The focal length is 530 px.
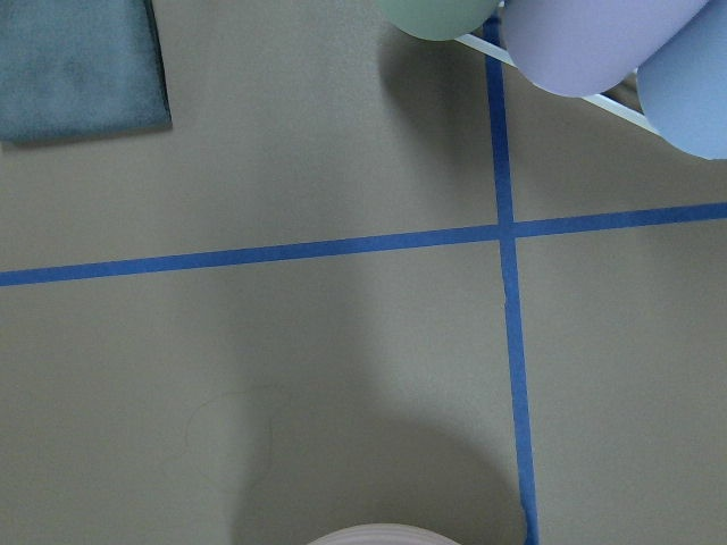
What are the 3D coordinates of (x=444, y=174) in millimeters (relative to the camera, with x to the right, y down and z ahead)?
(52, -63, 343)

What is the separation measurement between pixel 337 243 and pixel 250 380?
0.112 metres

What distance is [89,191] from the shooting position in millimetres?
365

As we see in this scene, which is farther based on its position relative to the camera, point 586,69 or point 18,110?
point 18,110

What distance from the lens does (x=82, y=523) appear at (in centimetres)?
37.5

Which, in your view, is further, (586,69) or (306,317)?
(306,317)

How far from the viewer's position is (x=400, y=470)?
0.353m

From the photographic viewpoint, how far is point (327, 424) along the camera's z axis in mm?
356

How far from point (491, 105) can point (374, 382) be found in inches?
7.76

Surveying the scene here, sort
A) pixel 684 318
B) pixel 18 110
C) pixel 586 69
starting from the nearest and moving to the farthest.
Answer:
1. pixel 586 69
2. pixel 684 318
3. pixel 18 110

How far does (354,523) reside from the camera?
1.173 feet

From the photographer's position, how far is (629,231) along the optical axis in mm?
334

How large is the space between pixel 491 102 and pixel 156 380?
294mm

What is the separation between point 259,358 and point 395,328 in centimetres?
9.5

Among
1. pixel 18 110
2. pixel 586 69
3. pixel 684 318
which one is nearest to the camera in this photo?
pixel 586 69

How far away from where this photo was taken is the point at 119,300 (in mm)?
366

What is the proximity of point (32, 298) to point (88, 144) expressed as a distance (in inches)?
4.56

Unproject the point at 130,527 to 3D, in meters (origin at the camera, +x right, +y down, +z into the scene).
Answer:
(-0.167, 0.182, 0.372)

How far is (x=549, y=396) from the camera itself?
0.343 m

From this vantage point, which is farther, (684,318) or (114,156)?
(114,156)

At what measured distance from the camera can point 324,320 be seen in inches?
13.93

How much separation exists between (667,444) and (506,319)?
0.130m

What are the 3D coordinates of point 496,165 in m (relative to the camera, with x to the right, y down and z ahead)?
(0.085, -0.068, 0.340)
